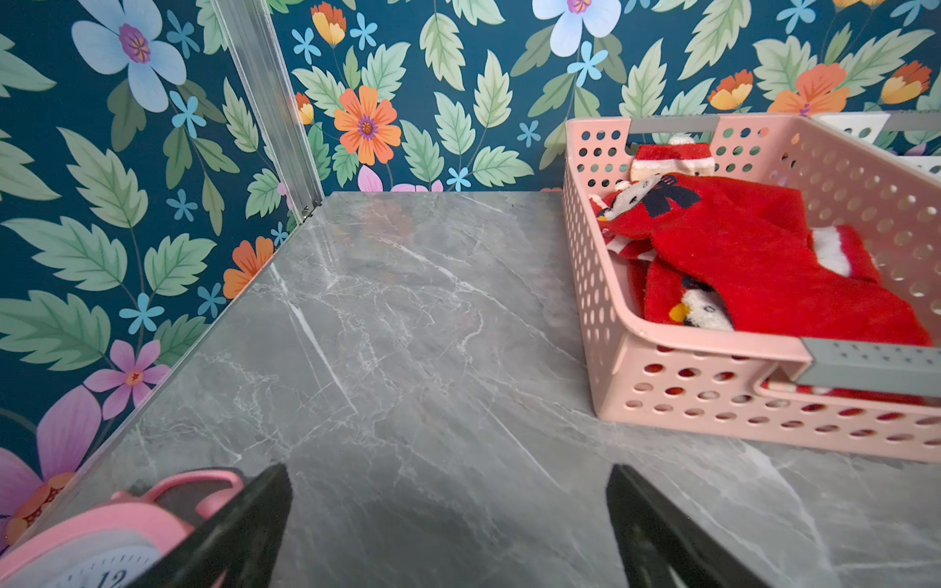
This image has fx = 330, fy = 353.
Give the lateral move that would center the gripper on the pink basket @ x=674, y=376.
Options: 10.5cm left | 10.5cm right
10.5cm right
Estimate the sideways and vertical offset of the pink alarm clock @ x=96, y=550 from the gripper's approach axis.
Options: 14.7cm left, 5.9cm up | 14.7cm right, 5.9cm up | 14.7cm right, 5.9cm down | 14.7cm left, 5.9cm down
14.7cm left, 5.9cm down
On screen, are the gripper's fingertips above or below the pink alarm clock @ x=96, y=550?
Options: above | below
above
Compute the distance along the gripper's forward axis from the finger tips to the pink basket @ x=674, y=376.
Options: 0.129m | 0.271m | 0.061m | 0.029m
0.061m
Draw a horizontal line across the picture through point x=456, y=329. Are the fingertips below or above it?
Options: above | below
below
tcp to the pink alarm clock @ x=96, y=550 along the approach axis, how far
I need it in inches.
0.5in
